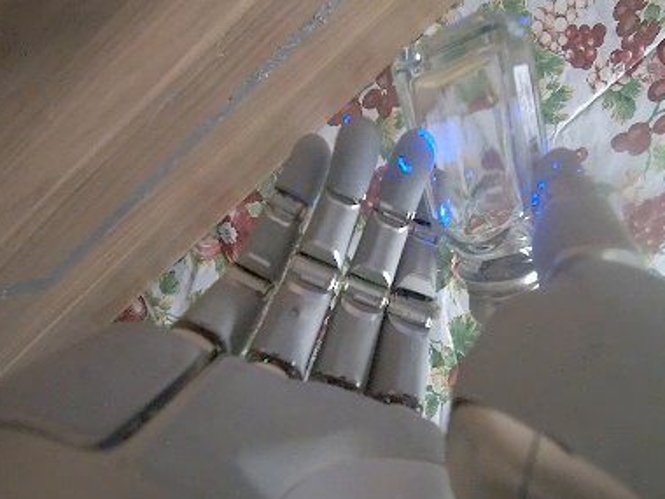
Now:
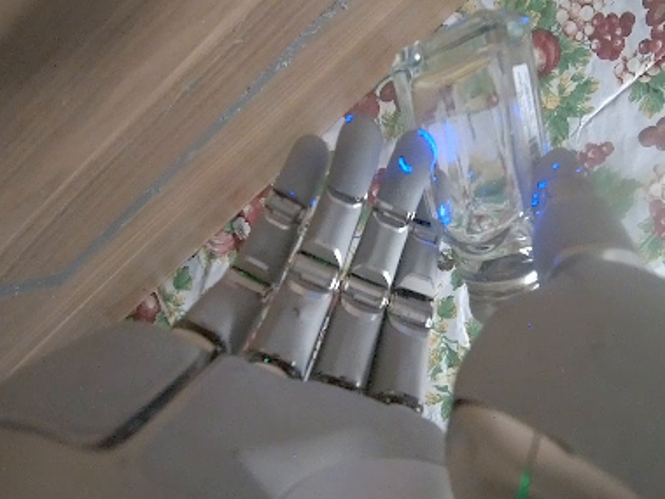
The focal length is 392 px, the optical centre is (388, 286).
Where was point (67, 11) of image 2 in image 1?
[54, 32]
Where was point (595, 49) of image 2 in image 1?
[569, 59]
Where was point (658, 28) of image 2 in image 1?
[628, 39]
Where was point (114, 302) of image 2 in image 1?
[101, 306]
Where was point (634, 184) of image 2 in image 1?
[608, 188]
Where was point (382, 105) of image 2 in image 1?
[365, 112]
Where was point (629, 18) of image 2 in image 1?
[600, 29]
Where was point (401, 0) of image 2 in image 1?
[379, 13]
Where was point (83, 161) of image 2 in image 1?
[69, 170]
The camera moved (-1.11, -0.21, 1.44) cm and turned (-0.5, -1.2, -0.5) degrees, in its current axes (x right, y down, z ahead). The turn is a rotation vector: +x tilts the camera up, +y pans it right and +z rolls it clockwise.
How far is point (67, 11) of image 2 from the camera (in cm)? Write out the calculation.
In image 1: (54, 32)
Lens distortion: small, but non-square pixels can throw off triangulation
Estimated depth ~ 15.6 cm
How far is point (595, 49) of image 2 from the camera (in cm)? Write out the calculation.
In image 1: (569, 59)
Lens distortion: small, but non-square pixels can throw off triangulation
Estimated depth ~ 53.4 cm
